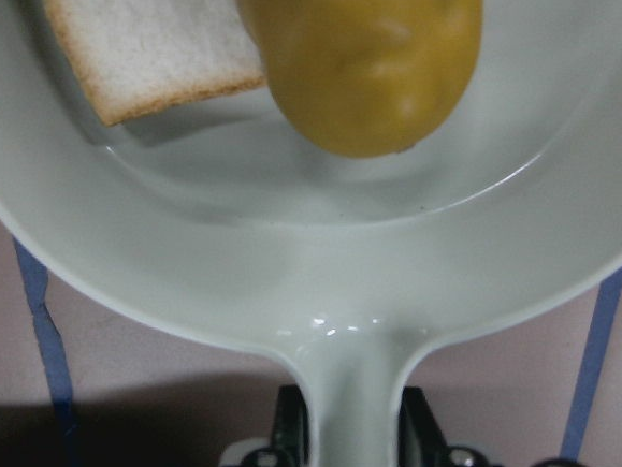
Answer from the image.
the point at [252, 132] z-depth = 18.2 centimeters
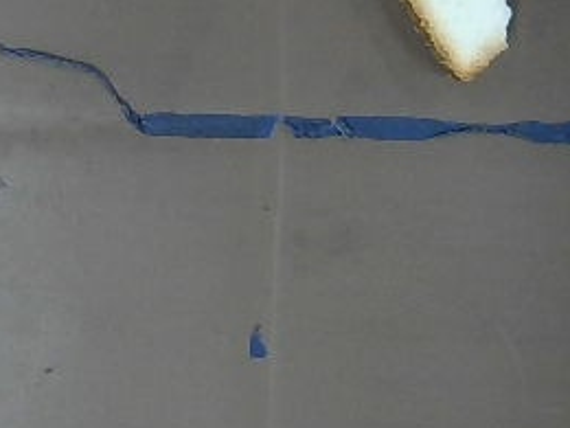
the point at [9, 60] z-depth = 41.9 centimeters
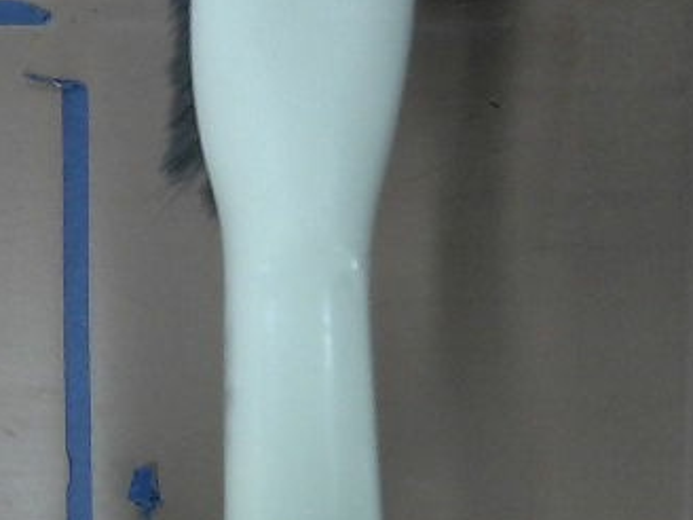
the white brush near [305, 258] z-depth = 14.9 centimeters
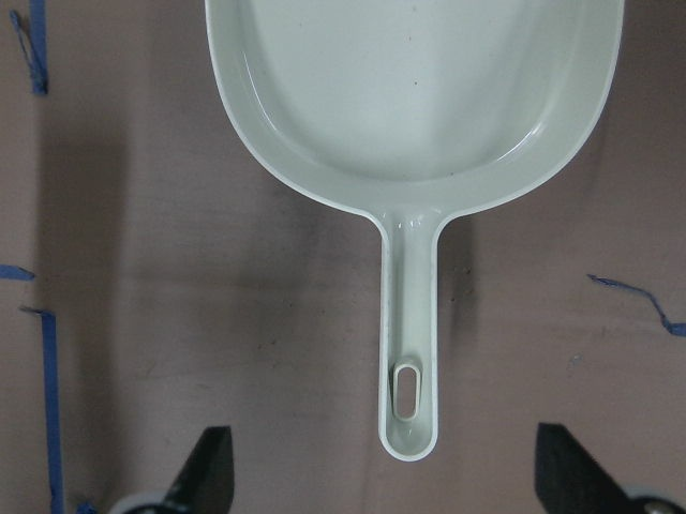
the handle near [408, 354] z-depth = 26.2 centimeters
